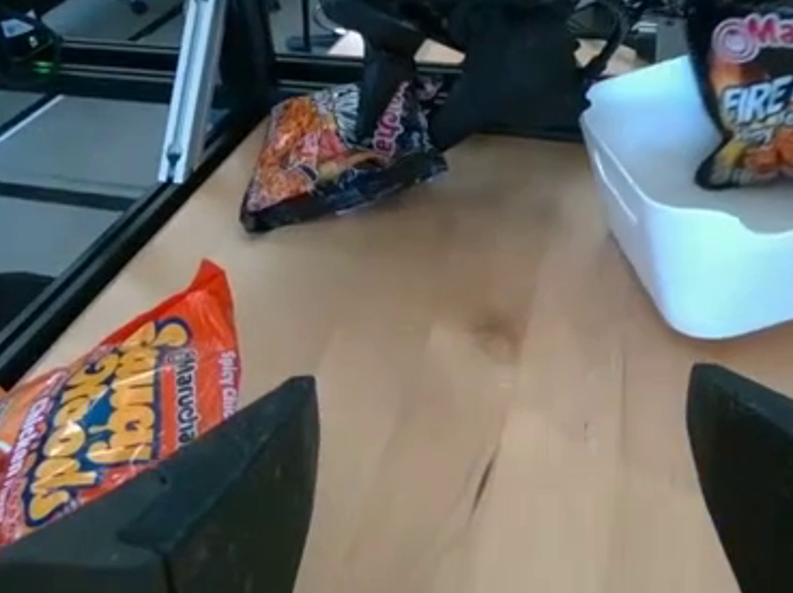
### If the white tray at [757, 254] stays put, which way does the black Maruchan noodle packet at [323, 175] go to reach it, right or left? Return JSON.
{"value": "right"}

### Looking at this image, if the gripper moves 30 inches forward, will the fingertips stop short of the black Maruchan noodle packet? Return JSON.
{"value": false}

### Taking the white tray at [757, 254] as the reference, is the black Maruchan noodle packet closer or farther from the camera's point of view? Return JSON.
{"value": "farther"}

